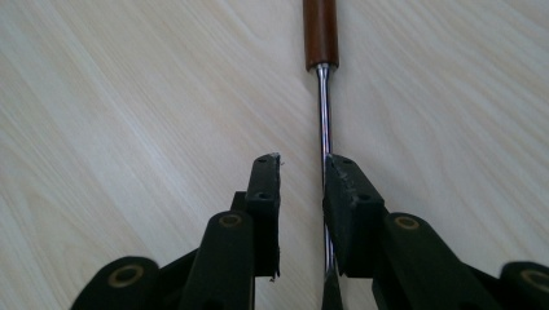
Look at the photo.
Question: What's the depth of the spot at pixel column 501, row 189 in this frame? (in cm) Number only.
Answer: 14.3

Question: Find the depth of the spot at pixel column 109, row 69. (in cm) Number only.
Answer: 16.6

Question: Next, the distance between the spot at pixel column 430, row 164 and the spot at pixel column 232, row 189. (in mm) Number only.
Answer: 106

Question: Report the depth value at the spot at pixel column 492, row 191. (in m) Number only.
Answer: 0.143

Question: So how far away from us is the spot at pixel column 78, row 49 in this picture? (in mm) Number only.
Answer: 169

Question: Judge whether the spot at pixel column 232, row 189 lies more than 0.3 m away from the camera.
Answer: no

